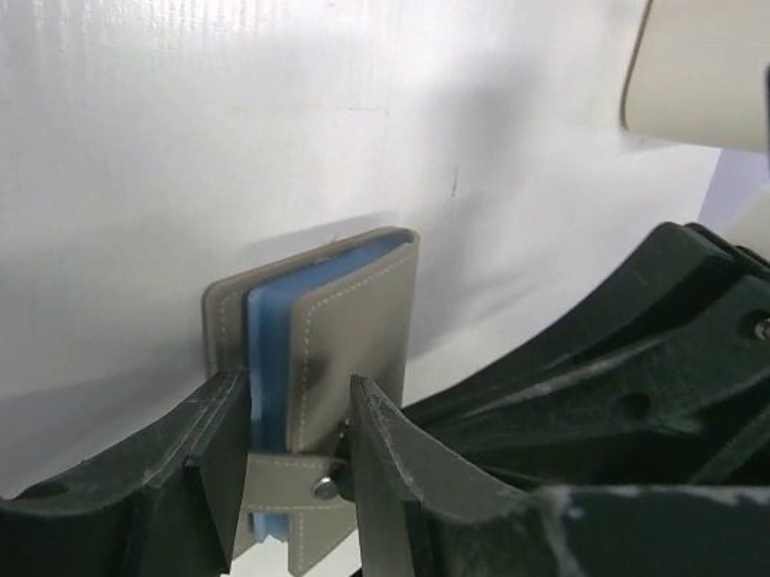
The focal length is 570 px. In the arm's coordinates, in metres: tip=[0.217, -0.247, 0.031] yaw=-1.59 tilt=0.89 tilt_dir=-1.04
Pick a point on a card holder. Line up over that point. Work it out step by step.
Card holder: at (326, 313)
Going straight down, the gripper lands at: (288, 374)
Offset right in the image: about 0.013 m
Offset up in the image: about 0.013 m
Image right, in the arm's axes = (cos(yaw), sin(yaw)) = (cos(-1.59), sin(-1.59)) = (-0.019, -1.000)
Image up, in the arm's axes = (-sin(yaw), cos(yaw)) = (1.000, -0.019)
Move = offset right * image right + offset up * image up = 0.013 * (-0.019, -1.000) + 0.013 * (1.000, -0.019) = (0.013, -0.013) m
Goal = tip + move = (0.217, -0.247) + (0.013, -0.013) = (0.230, -0.260) m
Length of the move = sqrt(0.013^2 + (-0.013)^2) = 0.018 m
Lined up to begin with (within 0.02 m)? 0.018 < 0.02, so yes
